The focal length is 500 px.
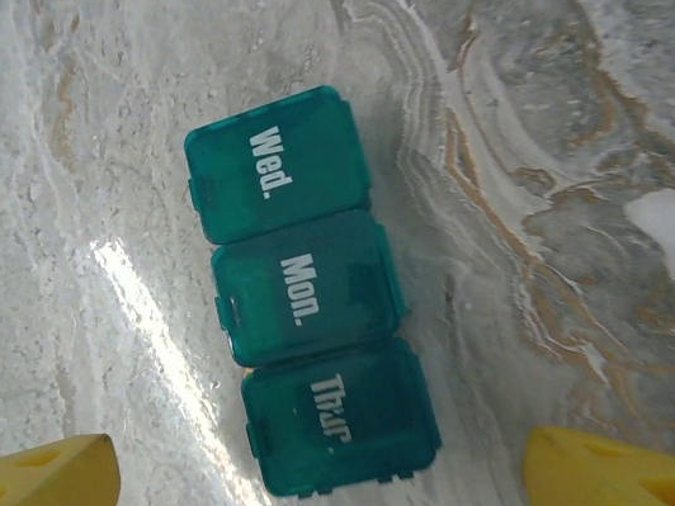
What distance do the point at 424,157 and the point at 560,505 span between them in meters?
0.08

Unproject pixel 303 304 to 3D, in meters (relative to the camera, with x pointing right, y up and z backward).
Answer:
(-0.008, -0.012, -0.110)

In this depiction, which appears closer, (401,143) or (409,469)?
(409,469)

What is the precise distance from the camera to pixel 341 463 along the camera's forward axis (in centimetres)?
10.7

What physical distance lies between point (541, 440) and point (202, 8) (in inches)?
5.49

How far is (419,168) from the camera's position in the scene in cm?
13.1

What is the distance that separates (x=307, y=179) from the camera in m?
0.11

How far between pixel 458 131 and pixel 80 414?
5.16 inches

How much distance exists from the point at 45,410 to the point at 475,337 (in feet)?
0.41

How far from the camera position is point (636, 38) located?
0.12m

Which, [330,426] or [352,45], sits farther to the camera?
[352,45]

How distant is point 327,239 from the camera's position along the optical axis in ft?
0.36

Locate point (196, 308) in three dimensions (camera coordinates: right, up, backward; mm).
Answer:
(-40, -16, -136)

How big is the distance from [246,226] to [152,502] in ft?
0.28

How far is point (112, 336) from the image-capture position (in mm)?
139

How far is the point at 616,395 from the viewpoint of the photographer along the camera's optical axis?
120 millimetres

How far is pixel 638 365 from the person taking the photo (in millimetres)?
120

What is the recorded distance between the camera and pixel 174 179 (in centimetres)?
14.0

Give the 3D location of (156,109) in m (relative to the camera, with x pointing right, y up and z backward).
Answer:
(-0.053, 0.042, -0.142)

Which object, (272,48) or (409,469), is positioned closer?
(409,469)

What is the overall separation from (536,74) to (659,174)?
38 mm
